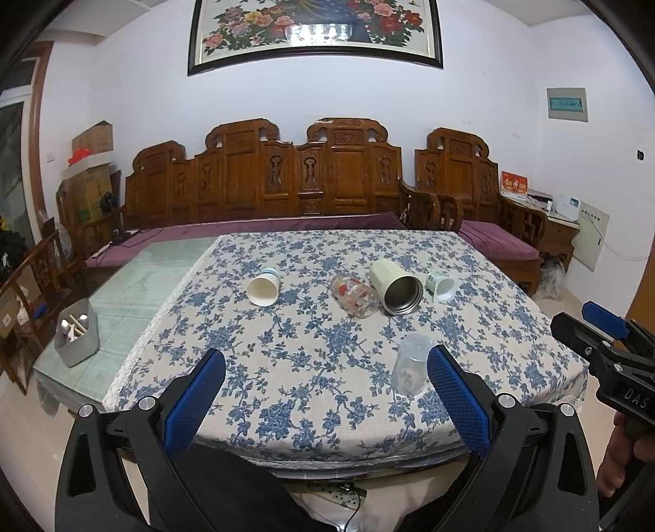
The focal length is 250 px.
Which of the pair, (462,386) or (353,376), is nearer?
(462,386)

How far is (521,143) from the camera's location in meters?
1.365

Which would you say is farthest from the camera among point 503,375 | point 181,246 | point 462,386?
point 181,246

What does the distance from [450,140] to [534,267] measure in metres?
1.006

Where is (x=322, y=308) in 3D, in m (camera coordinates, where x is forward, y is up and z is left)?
(0.535, -0.065, 0.010)

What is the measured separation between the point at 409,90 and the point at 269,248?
57.43 inches

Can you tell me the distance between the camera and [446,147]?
1.423 m

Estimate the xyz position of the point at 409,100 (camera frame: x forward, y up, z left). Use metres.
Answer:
(1.317, 1.194, -0.557)

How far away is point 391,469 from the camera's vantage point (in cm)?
38.2

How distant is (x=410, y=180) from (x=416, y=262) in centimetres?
109.5

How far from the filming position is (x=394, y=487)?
555 mm

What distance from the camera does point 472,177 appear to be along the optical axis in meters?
1.480

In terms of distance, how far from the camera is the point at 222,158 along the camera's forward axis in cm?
144.3

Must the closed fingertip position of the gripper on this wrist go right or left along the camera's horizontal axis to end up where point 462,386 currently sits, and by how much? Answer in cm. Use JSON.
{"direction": "right", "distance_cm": 5.1}

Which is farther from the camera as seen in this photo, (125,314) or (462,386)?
(125,314)

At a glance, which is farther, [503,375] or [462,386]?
[503,375]

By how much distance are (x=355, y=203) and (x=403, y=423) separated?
142.2 centimetres

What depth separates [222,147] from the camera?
1419mm

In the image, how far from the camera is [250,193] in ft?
4.976

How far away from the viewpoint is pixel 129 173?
1.454m

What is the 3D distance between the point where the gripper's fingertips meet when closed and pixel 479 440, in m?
0.090

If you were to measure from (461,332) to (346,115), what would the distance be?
1497mm

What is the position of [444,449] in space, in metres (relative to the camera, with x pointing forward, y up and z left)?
(0.317, -0.286, -0.196)

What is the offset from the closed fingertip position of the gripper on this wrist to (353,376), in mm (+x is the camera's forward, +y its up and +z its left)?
(247, -121, -42)

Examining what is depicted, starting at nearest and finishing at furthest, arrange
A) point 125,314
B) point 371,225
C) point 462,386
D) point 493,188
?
point 462,386 < point 125,314 < point 371,225 < point 493,188

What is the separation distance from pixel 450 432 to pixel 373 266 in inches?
15.68

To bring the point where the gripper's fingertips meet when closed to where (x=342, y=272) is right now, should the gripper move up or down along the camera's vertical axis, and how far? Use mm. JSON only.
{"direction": "up", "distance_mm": 50}
